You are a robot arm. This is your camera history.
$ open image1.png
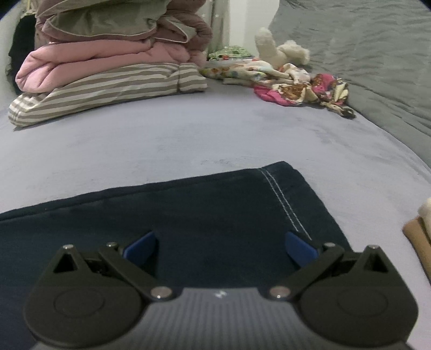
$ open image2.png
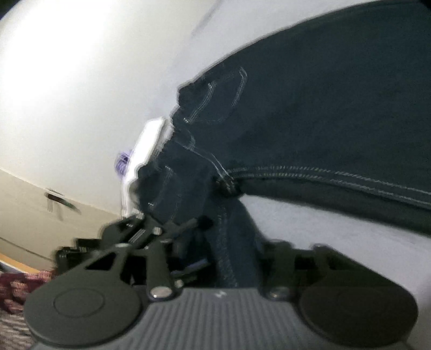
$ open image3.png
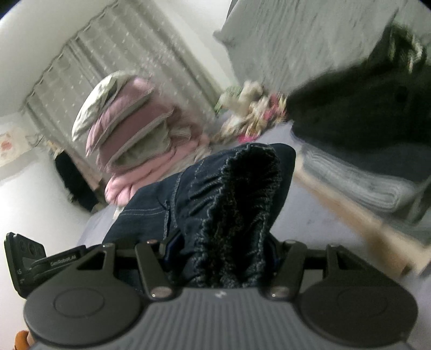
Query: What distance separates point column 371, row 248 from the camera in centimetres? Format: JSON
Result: {"answer_cm": 23.0}
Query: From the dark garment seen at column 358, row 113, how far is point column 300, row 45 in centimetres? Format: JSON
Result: {"answer_cm": 54.0}
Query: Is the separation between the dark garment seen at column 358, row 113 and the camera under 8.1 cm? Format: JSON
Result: {"answer": false}
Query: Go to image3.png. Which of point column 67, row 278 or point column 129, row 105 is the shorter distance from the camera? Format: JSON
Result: {"answer": "point column 67, row 278"}
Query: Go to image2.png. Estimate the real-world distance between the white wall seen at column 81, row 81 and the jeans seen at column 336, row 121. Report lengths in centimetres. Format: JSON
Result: {"answer_cm": 185.5}
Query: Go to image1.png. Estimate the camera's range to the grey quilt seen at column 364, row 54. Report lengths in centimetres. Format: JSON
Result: {"answer_cm": 40.9}
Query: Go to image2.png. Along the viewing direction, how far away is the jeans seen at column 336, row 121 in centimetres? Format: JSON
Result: {"answer_cm": 12.7}
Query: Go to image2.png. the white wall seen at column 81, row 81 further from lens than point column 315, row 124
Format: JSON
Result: {"answer": true}
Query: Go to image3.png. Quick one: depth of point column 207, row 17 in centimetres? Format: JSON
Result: {"answer_cm": 141.0}
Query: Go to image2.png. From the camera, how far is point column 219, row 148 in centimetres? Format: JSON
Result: {"answer_cm": 24.7}
